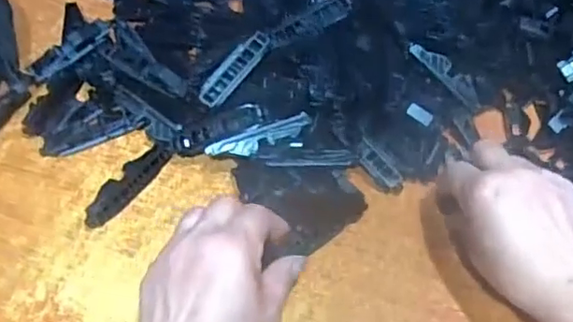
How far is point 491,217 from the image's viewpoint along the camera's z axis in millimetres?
347

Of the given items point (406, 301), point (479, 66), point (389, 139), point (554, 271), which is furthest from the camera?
point (479, 66)

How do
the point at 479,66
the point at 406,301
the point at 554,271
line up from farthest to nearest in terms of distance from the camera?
the point at 479,66, the point at 406,301, the point at 554,271

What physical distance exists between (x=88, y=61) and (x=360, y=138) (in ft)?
0.804

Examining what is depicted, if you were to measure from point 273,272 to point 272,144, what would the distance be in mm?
110

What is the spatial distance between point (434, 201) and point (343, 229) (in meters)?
0.078

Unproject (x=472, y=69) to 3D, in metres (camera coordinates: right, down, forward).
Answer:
(0.166, -0.081, 0.516)

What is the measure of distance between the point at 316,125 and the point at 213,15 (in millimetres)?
176

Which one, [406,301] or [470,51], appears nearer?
[406,301]

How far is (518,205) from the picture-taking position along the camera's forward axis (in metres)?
0.346

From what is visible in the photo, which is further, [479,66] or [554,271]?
[479,66]

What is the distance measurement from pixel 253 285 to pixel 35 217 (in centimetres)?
19.7

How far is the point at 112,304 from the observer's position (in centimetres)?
40.5

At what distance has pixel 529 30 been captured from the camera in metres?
0.512

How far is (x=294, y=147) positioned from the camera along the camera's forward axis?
0.440 metres

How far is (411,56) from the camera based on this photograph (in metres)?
0.480

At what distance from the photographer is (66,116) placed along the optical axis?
497 mm

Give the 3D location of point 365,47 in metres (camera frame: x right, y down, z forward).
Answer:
(0.064, -0.092, 0.473)

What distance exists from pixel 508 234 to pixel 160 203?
255 millimetres

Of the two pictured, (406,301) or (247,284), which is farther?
(406,301)

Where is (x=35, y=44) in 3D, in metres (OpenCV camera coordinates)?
(-0.229, -0.107, 0.562)

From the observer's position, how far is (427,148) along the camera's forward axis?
1.514ft

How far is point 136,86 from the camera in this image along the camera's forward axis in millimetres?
490
